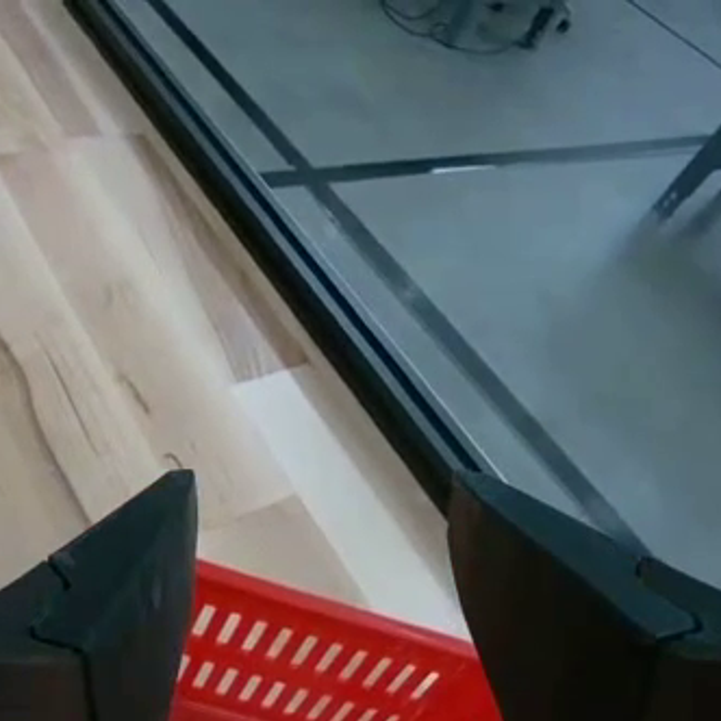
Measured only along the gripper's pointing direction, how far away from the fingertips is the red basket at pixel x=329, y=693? I'd say 2.3in.
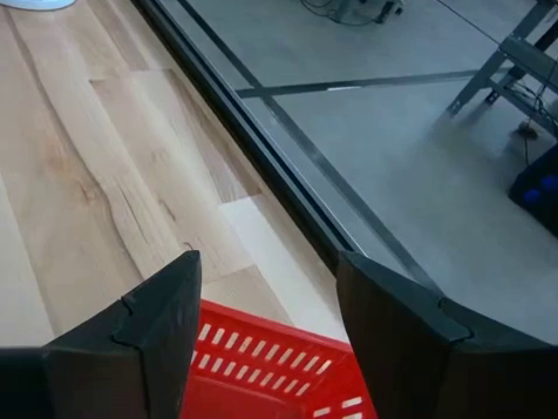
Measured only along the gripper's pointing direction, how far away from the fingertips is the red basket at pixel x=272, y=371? I'd say 2.3in.
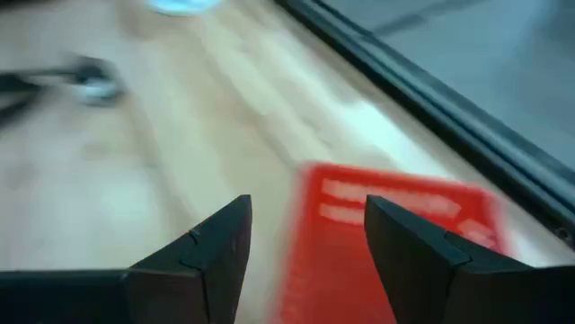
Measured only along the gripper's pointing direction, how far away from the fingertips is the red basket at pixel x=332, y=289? I'd say 2.1in.
